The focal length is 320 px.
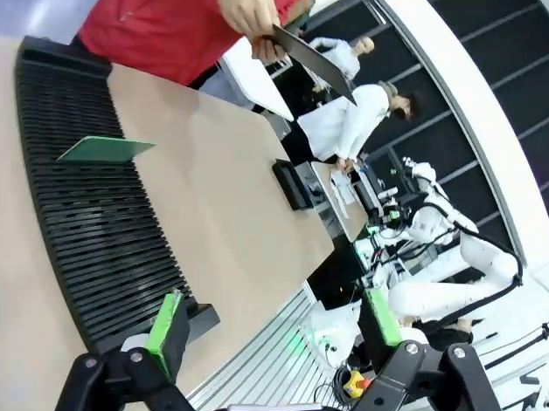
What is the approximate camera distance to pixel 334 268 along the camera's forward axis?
2.06m

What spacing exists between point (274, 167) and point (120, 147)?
67.7cm

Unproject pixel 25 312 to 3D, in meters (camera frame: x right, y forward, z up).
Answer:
(-0.227, 0.212, -0.097)

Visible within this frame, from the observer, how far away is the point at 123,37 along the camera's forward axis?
574 mm

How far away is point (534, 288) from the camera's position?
3284mm

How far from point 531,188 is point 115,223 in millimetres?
5193

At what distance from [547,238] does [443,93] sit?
9.257 feet

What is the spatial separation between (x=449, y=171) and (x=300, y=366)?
4551 mm

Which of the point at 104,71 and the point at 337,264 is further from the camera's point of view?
the point at 337,264

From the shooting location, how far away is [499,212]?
4.12 meters

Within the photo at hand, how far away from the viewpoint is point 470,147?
4.21m

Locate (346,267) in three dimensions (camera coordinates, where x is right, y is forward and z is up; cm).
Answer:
(47.2, 201.2, -40.6)

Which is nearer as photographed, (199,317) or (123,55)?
(199,317)

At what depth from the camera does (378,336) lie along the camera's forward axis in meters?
0.11

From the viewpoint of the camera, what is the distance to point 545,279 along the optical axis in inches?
127.95

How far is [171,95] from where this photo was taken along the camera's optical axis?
2.227 feet

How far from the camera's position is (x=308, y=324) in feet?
3.25

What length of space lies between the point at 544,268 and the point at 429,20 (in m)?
4.21

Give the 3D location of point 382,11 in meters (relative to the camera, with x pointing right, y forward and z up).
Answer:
(1.749, 4.273, 3.166)

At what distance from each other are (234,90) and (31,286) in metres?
1.18

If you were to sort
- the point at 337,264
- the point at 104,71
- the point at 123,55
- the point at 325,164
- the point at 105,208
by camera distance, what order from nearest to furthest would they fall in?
the point at 105,208 → the point at 104,71 → the point at 123,55 → the point at 337,264 → the point at 325,164

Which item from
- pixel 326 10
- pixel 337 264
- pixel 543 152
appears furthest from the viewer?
pixel 326 10

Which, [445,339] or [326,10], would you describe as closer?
[445,339]
